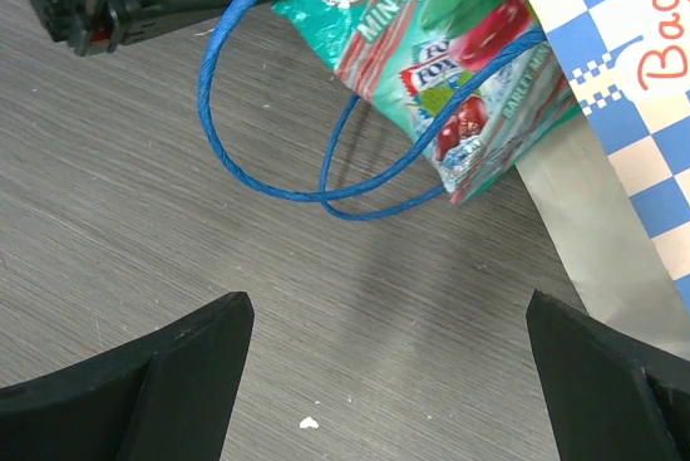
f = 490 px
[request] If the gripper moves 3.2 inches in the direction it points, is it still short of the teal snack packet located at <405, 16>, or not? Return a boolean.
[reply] True
